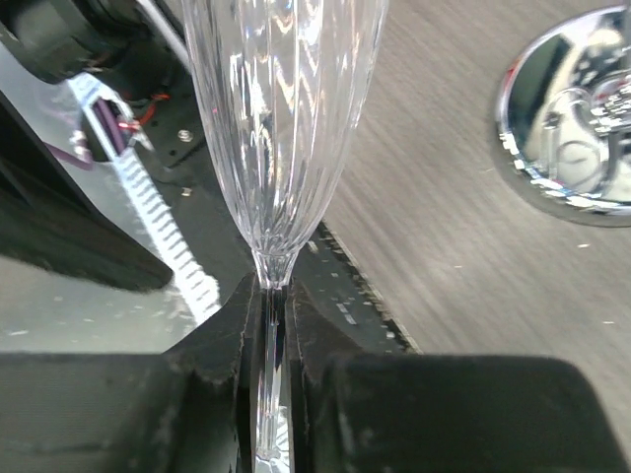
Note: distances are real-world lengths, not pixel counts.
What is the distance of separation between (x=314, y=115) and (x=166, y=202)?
322 mm

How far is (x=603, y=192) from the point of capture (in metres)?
0.278

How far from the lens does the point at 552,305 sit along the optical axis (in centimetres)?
28.9

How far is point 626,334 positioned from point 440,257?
0.388 feet

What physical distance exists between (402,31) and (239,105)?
0.308 metres

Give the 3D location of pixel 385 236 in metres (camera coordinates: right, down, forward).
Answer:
(0.052, 0.000, 0.328)

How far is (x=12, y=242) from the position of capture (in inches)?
3.32

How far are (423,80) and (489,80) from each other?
48 millimetres

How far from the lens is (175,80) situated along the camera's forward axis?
0.403 metres

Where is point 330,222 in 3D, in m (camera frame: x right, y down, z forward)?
(0.011, -0.011, 0.343)

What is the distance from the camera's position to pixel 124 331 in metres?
0.372

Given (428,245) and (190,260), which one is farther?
(190,260)

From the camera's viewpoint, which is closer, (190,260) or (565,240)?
(565,240)

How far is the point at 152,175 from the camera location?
39.8 cm

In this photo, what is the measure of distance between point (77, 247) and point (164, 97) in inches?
13.79

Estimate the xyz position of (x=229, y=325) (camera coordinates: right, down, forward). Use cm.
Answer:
(-2.0, 2.0, 9.6)

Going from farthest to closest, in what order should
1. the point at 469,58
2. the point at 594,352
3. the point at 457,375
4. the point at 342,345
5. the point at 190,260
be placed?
the point at 190,260 > the point at 469,58 > the point at 594,352 > the point at 342,345 > the point at 457,375

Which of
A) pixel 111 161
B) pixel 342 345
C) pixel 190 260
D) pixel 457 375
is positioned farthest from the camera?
pixel 111 161

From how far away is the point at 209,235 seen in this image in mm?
368

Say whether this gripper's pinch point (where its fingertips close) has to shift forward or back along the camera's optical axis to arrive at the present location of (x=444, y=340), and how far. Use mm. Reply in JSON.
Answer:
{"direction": "forward", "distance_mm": 155}

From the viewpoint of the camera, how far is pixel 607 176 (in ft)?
0.914

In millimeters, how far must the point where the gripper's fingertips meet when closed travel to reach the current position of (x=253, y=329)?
54

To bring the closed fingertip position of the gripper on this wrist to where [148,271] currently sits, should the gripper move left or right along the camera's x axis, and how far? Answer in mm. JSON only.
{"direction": "left", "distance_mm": 30}

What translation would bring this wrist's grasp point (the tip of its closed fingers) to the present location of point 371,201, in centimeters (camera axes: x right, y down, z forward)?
(5.7, -4.5, 18.8)

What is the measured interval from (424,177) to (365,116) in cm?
7.1

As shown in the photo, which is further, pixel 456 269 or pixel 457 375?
pixel 456 269

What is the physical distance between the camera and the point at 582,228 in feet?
0.963
